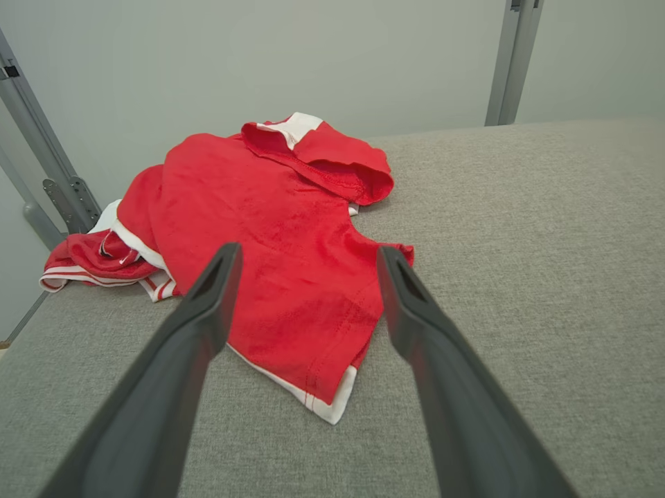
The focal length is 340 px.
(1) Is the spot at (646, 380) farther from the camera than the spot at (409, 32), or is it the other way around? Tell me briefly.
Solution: The spot at (409, 32) is the farther one.
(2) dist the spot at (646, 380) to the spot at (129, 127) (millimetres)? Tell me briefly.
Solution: Roughly 714 mm.
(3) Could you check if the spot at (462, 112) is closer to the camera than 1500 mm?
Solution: yep
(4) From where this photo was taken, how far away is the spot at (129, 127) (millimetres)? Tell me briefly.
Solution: Its depth is about 567 mm.
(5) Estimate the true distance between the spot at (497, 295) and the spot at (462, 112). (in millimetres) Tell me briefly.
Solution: Looks like 588 mm.
